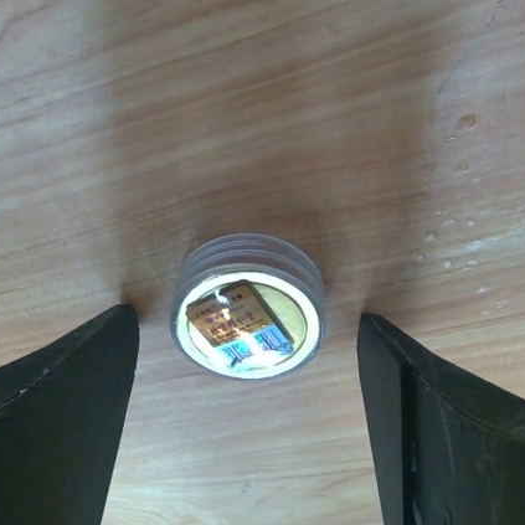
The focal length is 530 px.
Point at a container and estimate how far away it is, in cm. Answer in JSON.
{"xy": [247, 320], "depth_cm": 12.8}
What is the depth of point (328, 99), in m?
0.11
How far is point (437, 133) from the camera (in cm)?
11.7
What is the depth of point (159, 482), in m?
0.20
